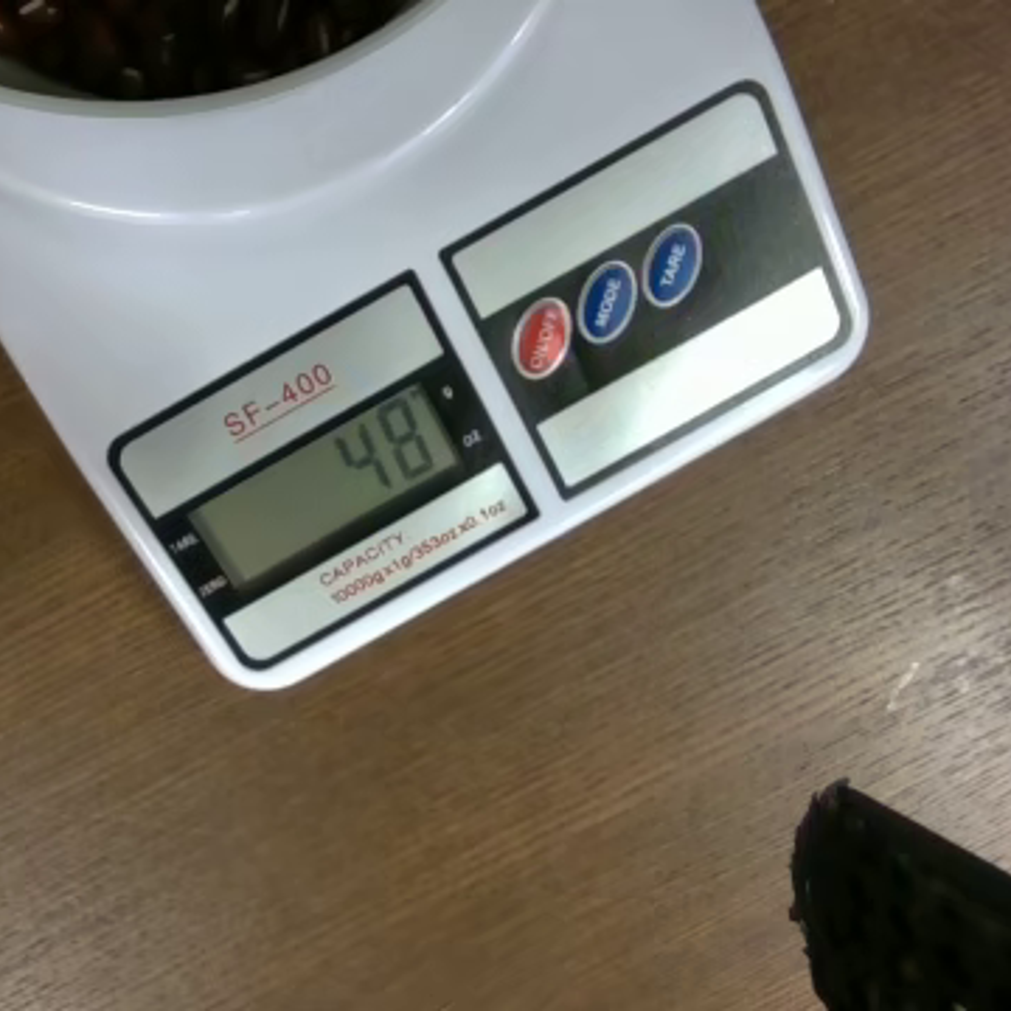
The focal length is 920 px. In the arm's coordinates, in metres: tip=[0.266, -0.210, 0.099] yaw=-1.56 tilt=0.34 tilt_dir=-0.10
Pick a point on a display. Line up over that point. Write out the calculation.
Display: at (380, 453)
Spot straight below the gripper: (364, 618)
Offset right in the picture ≈ 0.002 m
Offset up in the picture ≈ 0.035 m
Picture right, in the arm's axes = (cos(yaw), sin(yaw)) = (cos(-1.56), sin(-1.56)) = (0.011, -1.000)
Picture up, in the arm's axes = (-sin(yaw), cos(yaw)) = (1.000, 0.011)
Move = offset right * picture right + offset up * picture up = 0.002 * (0.011, -1.000) + 0.035 * (1.000, 0.011) = (0.035, -0.002) m
Goal = tip + move = (0.266, -0.210) + (0.035, -0.002) = (0.301, -0.212) m
Length of the move = sqrt(0.035^2 + (-0.002)^2) = 0.035 m
Lined up before the move (within 0.02 m)? 0.035 >= 0.02, so no
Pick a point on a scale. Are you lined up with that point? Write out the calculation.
Scale: at (405, 290)
Spot straight below the gripper: (364, 618)
Offset right in the picture ≈ 0.007 m
Offset up in the picture ≈ 0.066 m
Picture right, in the arm's axes = (cos(yaw), sin(yaw)) = (cos(-1.56), sin(-1.56)) = (0.011, -1.000)
Picture up, in the arm's axes = (-sin(yaw), cos(yaw)) = (1.000, 0.011)
Move = offset right * picture right + offset up * picture up = 0.007 * (0.011, -1.000) + 0.066 * (1.000, 0.011) = (0.066, -0.006) m
Goal = tip + move = (0.266, -0.210) + (0.066, -0.006) = (0.332, -0.216) m
Length of the move = sqrt(0.066^2 + (-0.006)^2) = 0.066 m
Lined up (within 0.02 m)? 0.066 >= 0.02, so no
